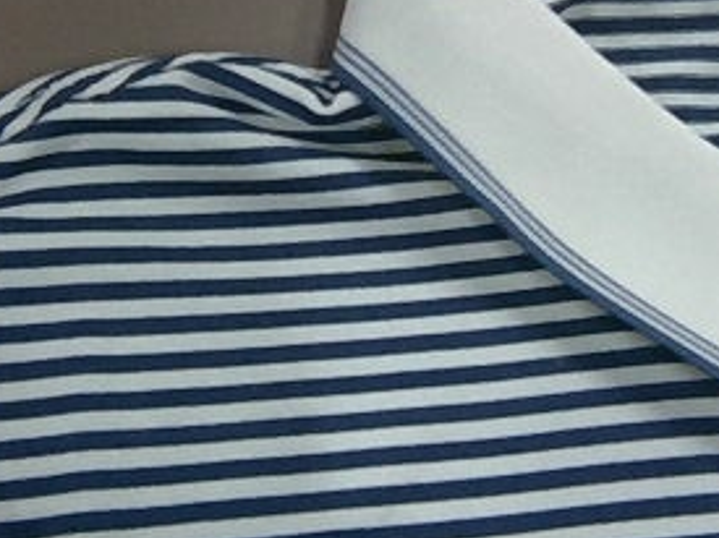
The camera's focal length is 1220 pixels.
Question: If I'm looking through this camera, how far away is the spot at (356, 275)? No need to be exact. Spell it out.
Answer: Two hundred fourteen millimetres

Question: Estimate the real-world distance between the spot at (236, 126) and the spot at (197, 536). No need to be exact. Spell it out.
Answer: Sixty-nine millimetres

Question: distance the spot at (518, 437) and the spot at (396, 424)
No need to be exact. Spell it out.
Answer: Twenty-one millimetres

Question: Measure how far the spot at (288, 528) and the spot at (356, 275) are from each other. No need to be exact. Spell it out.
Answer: Forty-four millimetres

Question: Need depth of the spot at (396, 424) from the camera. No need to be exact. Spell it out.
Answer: Two hundred seven millimetres

